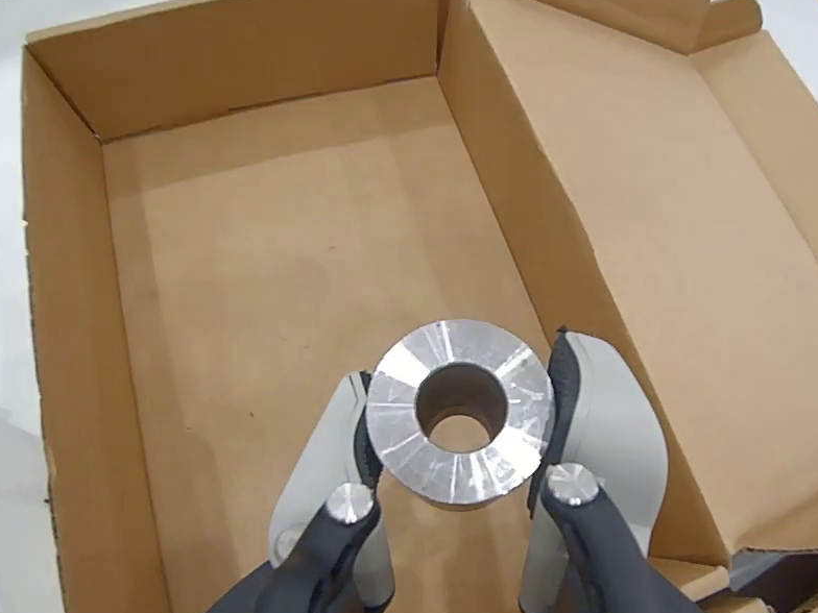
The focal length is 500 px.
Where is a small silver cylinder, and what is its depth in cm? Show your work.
Position in the image: (479, 354)
Edge pixels: (429, 500), (488, 323)
Size in pixels = sqrt((488 - 429)^2 + (500 - 323)^2) = 187 px
True size: about 4.2 cm
Distance = focal length * true size / size in pixels = 500 * 4.2 / 187 = 11.2 cm
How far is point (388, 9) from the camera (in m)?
0.267
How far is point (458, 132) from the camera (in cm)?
30.3
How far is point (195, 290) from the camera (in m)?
0.255
